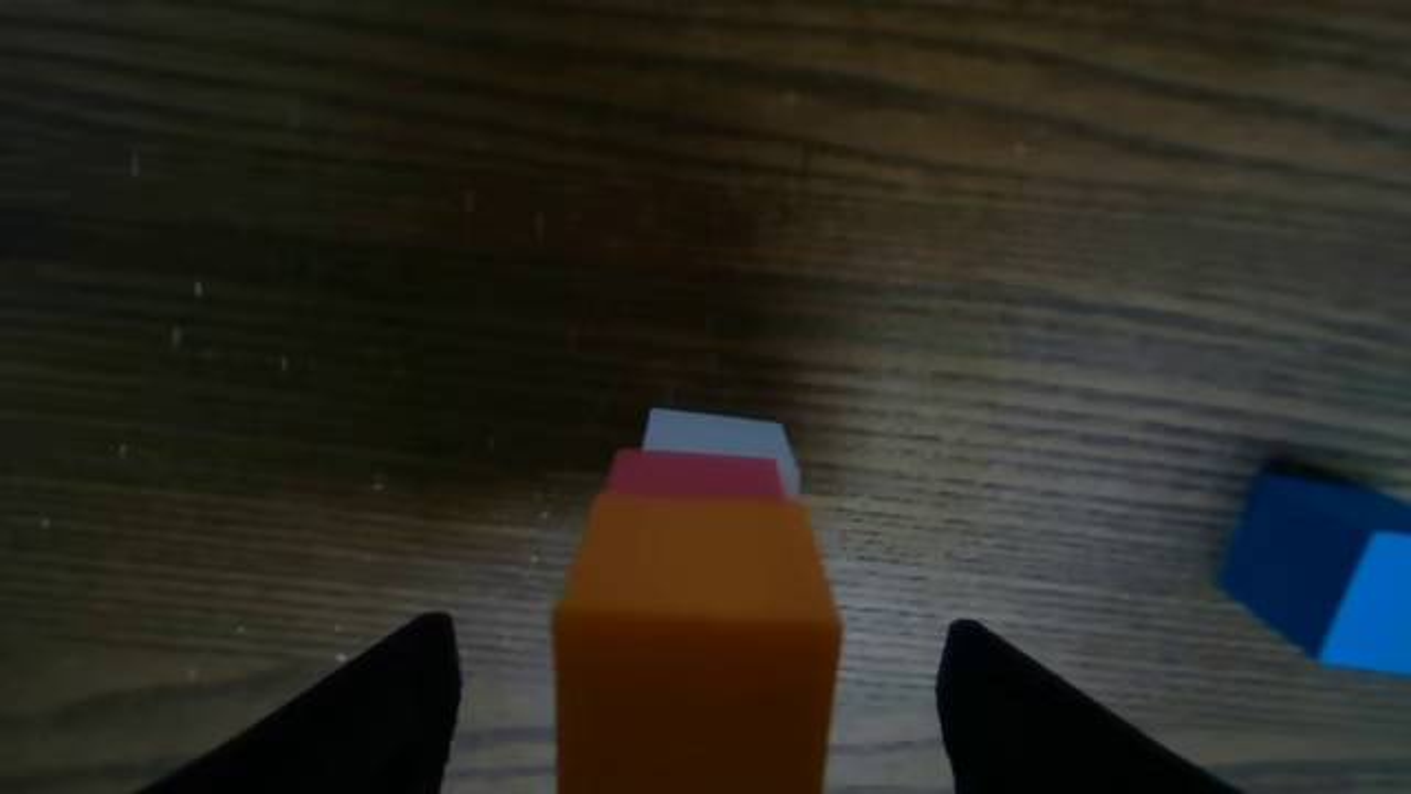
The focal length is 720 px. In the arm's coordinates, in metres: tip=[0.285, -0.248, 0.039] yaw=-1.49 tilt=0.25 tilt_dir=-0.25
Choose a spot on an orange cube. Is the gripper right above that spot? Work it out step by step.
Orange cube: pixel (695, 660)
Where the gripper would land: (687, 520)
Offset right in the image: about 0.001 m
Offset up in the image: about 0.020 m (as if seen from straight overhead; perspective puts the point's pixel below the landing spot)
Image right, in the arm's axes = (cos(yaw), sin(yaw)) = (cos(-1.49), sin(-1.49)) = (0.081, -0.997)
Image up, in the arm's axes = (-sin(yaw), cos(yaw)) = (0.997, 0.081)
Move = offset right * image right + offset up * image up = 0.001 * (0.081, -0.997) + 0.020 * (0.997, 0.081) = (0.020, 0.001) m
New position = tip + move = (0.285, -0.248) + (0.020, 0.001) = (0.305, -0.247) m
Length of the move = sqrt(0.020^2 + 0.001^2) = 0.02002 m
Lined up (within 0.02 m)? 0.02002 >= 0.02, so no
